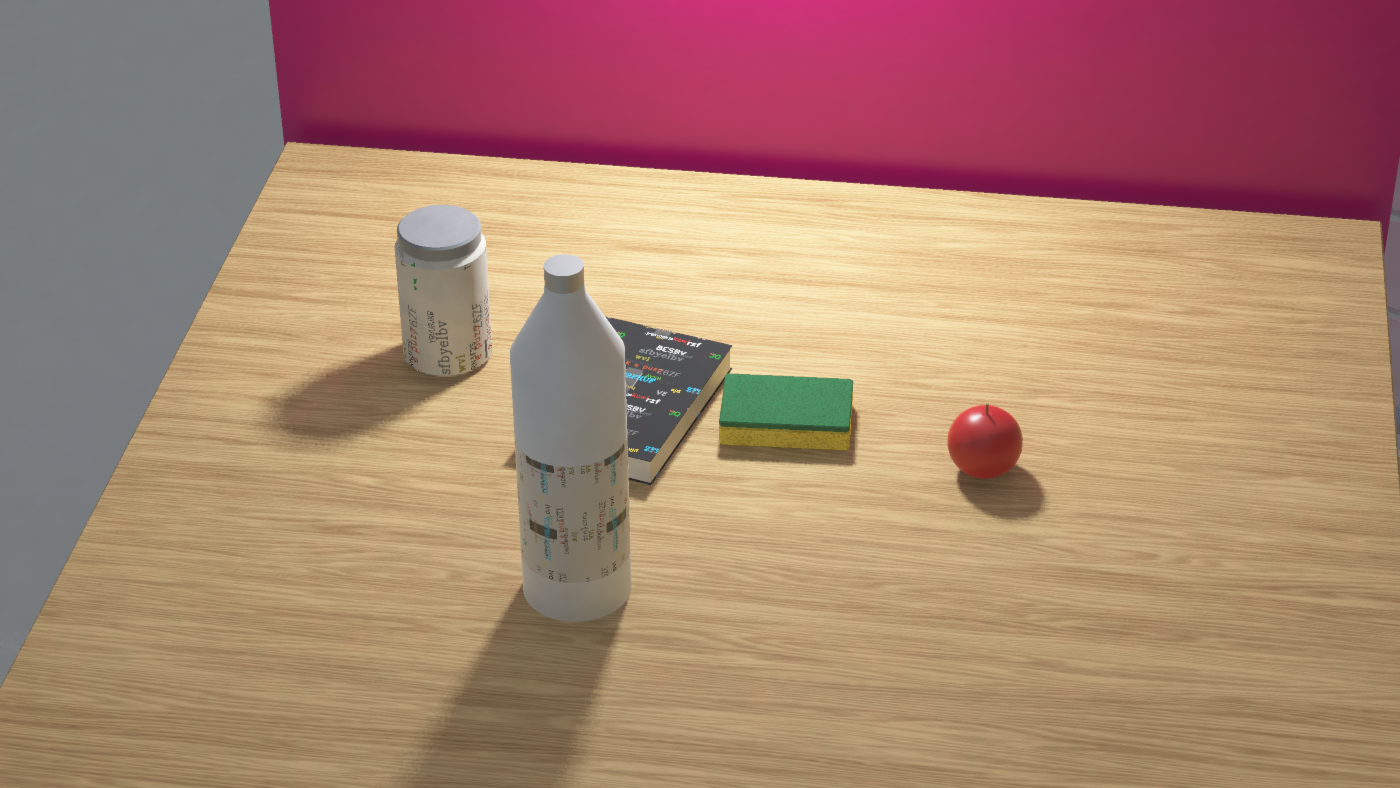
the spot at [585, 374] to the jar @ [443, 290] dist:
38 cm
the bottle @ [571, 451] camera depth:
219 cm
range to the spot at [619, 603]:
230 cm
